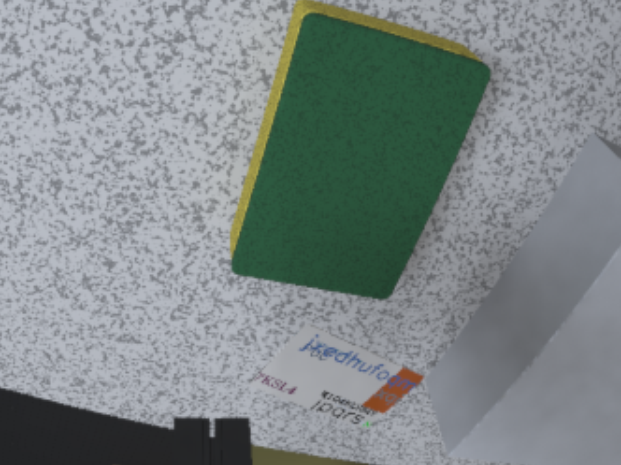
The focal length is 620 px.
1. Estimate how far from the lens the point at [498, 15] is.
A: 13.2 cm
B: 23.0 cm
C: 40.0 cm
B
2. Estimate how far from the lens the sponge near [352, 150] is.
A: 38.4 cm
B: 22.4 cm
B
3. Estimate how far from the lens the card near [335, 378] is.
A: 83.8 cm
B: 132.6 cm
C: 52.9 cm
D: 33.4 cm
D
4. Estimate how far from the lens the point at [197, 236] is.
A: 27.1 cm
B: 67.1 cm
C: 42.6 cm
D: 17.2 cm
A
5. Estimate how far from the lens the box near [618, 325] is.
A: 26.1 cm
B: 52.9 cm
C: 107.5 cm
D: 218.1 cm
A
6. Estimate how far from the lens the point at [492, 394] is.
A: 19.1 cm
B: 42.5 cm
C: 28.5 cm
C
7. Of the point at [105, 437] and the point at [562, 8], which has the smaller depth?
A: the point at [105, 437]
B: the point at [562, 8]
B
